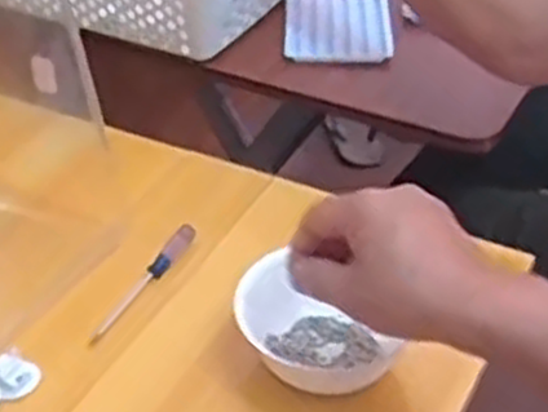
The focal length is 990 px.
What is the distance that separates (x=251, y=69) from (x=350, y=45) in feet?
0.32

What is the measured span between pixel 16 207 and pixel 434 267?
396 mm

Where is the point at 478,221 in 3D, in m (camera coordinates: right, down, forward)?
(0.190, 0.014, 0.928)

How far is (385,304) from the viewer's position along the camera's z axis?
19.74 inches

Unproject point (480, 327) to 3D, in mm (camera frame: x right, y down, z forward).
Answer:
(97, 57, 474)

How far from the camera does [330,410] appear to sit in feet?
2.03

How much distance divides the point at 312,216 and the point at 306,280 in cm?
3.8

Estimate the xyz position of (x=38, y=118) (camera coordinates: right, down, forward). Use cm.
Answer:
(-20.4, -7.6, 85.1)

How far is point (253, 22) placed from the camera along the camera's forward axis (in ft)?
3.05

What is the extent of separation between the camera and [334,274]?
543 millimetres

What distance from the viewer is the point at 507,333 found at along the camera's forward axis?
465mm

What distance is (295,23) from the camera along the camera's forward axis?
92.7 centimetres

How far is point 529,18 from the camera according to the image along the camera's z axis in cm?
70.2

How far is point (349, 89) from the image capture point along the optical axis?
2.833 ft

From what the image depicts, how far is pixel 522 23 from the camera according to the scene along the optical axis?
27.71 inches

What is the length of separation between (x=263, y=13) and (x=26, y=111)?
9.51 inches

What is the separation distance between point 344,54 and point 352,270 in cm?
40.3

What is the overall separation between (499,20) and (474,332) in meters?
0.30
